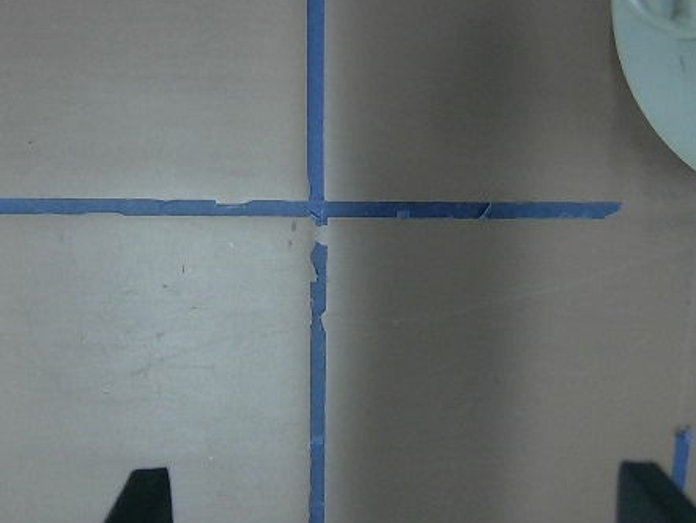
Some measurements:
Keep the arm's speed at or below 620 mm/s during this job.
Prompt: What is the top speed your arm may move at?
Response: 620 mm/s.

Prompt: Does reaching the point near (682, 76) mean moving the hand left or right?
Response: right

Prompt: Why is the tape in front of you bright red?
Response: It isn't red; the tape is blue.

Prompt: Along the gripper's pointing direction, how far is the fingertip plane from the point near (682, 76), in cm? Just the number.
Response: 18.6

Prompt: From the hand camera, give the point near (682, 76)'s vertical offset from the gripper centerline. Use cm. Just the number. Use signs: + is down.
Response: -10.3

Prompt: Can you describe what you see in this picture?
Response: I see a scuffed, brownish-grey surface marked with crossing strips of blue tape, part of a pale rounded object at the top right, and two dark gripper fingertips at the bottom edge.

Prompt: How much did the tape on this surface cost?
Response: I can't tell from the photo.

